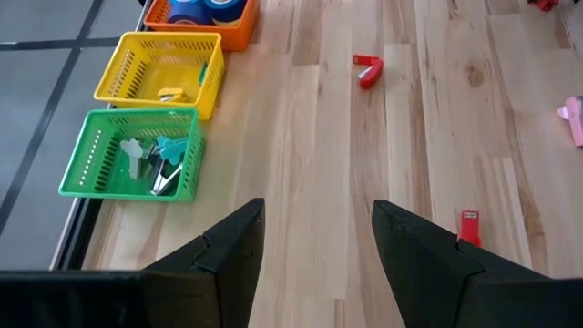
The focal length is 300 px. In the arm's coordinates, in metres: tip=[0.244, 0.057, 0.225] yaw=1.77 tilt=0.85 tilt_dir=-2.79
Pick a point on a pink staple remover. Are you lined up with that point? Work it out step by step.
Pink staple remover: pixel (569, 112)
Where the gripper would land if lowered vertically: (341, 284)
Offset right in the picture ≈ 0.262 m
Offset up in the picture ≈ 0.166 m
Picture right, in the arm's axes = (cos(yaw), sin(yaw)) = (cos(1.77), sin(1.77)) = (-0.198, 0.980)
Picture up, in the arm's axes = (-sin(yaw), cos(yaw)) = (-0.980, -0.198)
Move = offset right * picture right + offset up * picture up = 0.262 * (-0.198, 0.980) + 0.166 * (-0.980, -0.198) = (-0.215, 0.224) m
Target = tip + move = (0.244, 0.057) + (-0.215, 0.224) = (0.029, 0.281) m
Length of the move = sqrt((-0.215)^2 + 0.224^2) = 0.310 m
Lined up (within 0.02 m)? 0.310 >= 0.02, so no
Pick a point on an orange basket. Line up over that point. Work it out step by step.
Orange basket: pixel (238, 33)
Where the gripper would land if lowered vertically: (341, 284)
Offset right in the picture ≈ -0.113 m
Offset up in the picture ≈ 0.316 m
Picture right, in the arm's axes = (cos(yaw), sin(yaw)) = (cos(1.77), sin(1.77)) = (-0.198, 0.980)
Picture up, in the arm's axes = (-sin(yaw), cos(yaw)) = (-0.980, -0.198)
Move = offset right * picture right + offset up * picture up = -0.113 * (-0.198, 0.980) + 0.316 * (-0.980, -0.198) = (-0.287, -0.173) m
Target = tip + move = (0.244, 0.057) + (-0.287, -0.173) = (-0.043, -0.116) m
Length of the move = sqrt((-0.287)^2 + (-0.173)^2) = 0.335 m
Lined up before moving (within 0.02 m)? 0.335 >= 0.02, so no
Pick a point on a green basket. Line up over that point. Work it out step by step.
Green basket: pixel (96, 179)
Where the gripper would land if lowered vertically: (341, 284)
Offset right in the picture ≈ -0.298 m
Offset up in the picture ≈ 0.126 m
Picture right, in the arm's axes = (cos(yaw), sin(yaw)) = (cos(1.77), sin(1.77)) = (-0.198, 0.980)
Picture up, in the arm's axes = (-sin(yaw), cos(yaw)) = (-0.980, -0.198)
Move = offset right * picture right + offset up * picture up = -0.298 * (-0.198, 0.980) + 0.126 * (-0.980, -0.198) = (-0.064, -0.317) m
Target = tip + move = (0.244, 0.057) + (-0.064, -0.317) = (0.180, -0.260) m
Length of the move = sqrt((-0.064)^2 + (-0.317)^2) = 0.323 m
Lined up before moving (within 0.02 m)? 0.323 >= 0.02, so no
